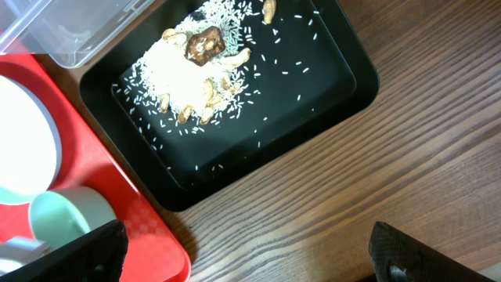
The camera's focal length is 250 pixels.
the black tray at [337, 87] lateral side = Right.
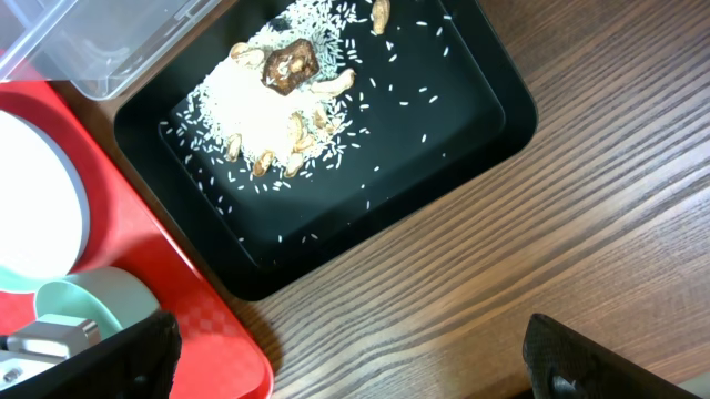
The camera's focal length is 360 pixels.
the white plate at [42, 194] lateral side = Left.
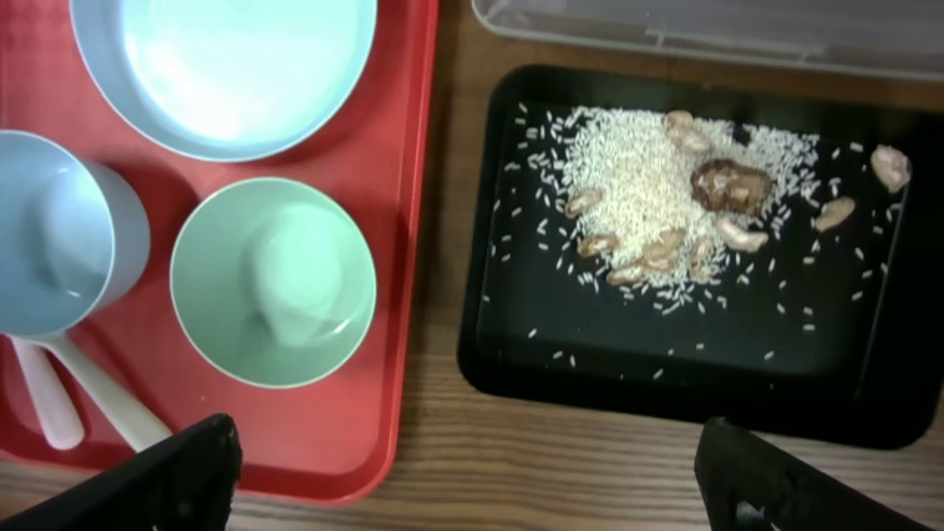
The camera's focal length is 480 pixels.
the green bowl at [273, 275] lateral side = Left.
